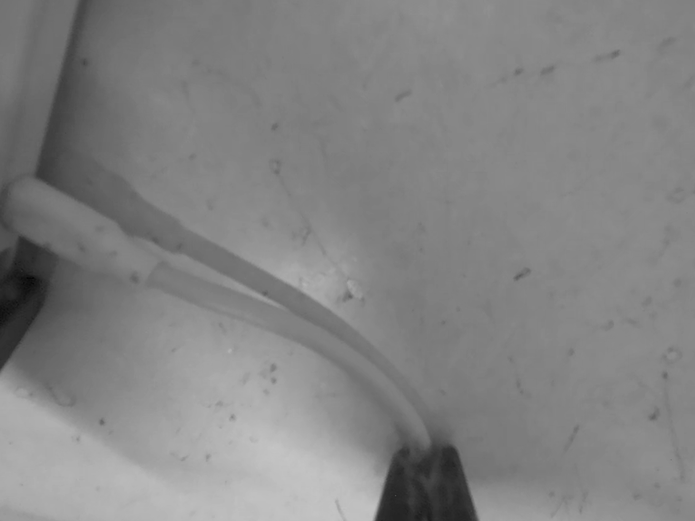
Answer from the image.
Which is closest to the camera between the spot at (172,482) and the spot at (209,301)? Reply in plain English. Closer: the spot at (209,301)
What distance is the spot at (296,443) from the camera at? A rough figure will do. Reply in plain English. The spot at (296,443) sits about 10 cm away.
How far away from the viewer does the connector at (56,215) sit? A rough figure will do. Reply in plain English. Roughly 8 cm.
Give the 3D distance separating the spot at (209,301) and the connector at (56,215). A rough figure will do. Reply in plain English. Estimated: 3 cm.
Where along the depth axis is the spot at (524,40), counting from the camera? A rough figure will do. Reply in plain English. Depth: 6 cm.
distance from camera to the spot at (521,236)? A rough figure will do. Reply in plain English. Estimated at 7 cm.
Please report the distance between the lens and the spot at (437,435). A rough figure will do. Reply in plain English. Looks like 9 cm.
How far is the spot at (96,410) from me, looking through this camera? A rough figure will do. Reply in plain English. Roughly 11 cm.
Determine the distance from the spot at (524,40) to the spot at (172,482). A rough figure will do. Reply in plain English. 12 cm or so.
